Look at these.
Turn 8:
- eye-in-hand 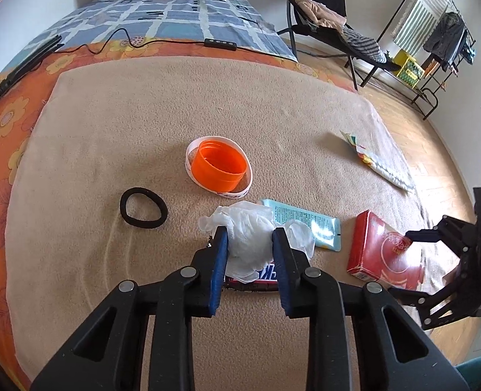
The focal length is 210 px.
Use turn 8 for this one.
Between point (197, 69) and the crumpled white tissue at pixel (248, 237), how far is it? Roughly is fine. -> 0.25 metres
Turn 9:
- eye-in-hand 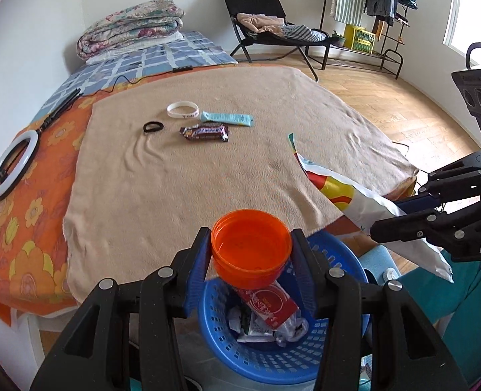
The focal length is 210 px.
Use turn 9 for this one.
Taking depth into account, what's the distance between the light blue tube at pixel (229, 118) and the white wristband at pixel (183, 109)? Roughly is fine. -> 0.11 metres
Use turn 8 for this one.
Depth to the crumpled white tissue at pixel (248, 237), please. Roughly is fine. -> 0.11 metres
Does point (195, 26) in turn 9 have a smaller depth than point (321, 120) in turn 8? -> no
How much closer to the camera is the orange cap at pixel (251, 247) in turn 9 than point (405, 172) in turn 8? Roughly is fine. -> 0.20 metres
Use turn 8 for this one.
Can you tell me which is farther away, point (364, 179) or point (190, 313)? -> point (364, 179)
